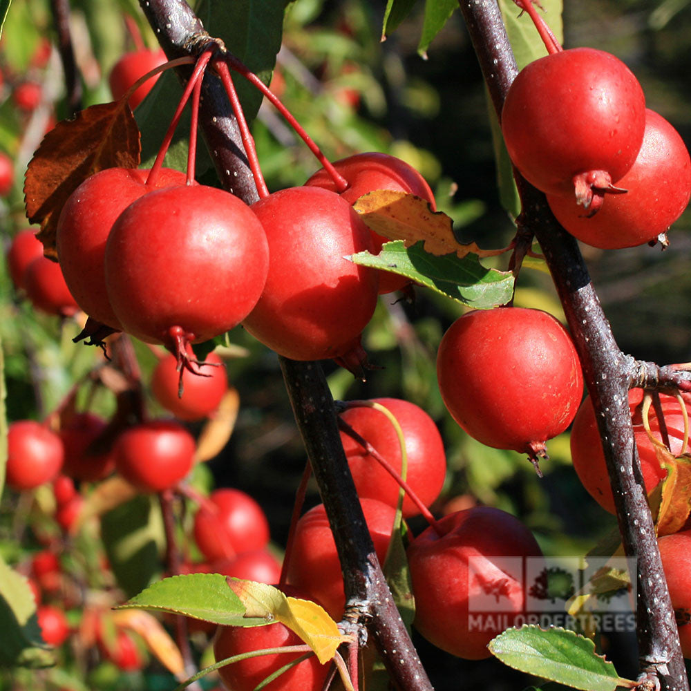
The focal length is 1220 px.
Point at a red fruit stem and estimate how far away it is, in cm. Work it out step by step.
Position in the image: (242, 127)
Edges: (219, 58), (266, 196)
Span in the image = √((266 − 219)² + (196 − 58)²) = 146 px
Real span ≈ 2.5 cm
Depth = focal length × real span ÷ span in the image = 1220 × 2.5 ÷ 146 = 20.9 cm
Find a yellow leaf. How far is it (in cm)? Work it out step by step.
Position in the image: (412, 222)
Edges: (358, 199), (501, 253)
Span in the image = √((501 − 358)² + (253 − 199)²) = 153 px
Real span ≈ 2.5 cm
Depth = focal length × real span ÷ span in the image = 1220 × 2.5 ÷ 153 = 19.9 cm
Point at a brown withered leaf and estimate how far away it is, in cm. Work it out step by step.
Position in the image: (77, 161)
Edges: (27, 216), (126, 101)
Span in the image = √((126 − 27)² + (216 − 101)²) = 152 px
Real span ≈ 2.8 cm
Depth = focal length × real span ÷ span in the image = 1220 × 2.8 ÷ 152 = 22.5 cm
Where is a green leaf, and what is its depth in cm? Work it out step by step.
Position in the image: (444, 274)
Edges: (353, 255), (510, 292)
Span in the image = √((510 − 353)² + (292 − 255)²) = 161 px
Real span ≈ 2.7 cm
Depth = focal length × real span ÷ span in the image = 1220 × 2.7 ÷ 161 = 20.5 cm
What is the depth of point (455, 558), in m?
0.235
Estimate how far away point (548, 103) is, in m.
0.192
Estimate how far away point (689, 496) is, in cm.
21.4
